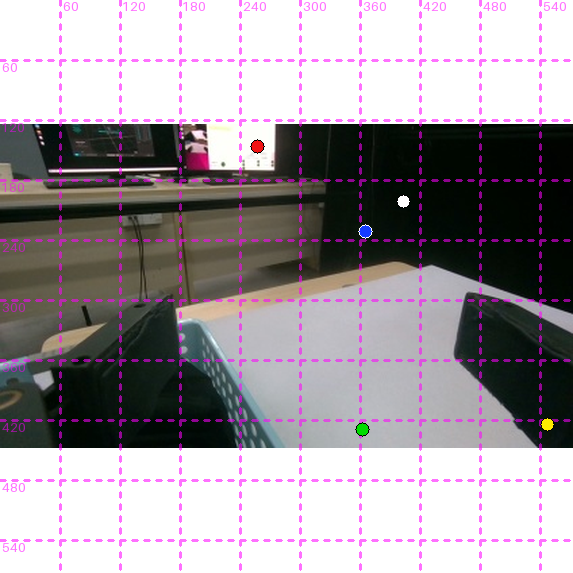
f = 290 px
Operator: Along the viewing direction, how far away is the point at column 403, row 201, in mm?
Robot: 1425
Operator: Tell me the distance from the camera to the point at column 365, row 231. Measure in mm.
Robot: 1584
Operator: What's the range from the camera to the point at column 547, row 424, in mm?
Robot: 61
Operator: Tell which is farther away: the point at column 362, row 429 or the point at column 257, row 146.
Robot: point at column 257, row 146
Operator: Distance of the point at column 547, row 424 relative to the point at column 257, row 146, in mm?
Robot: 1969
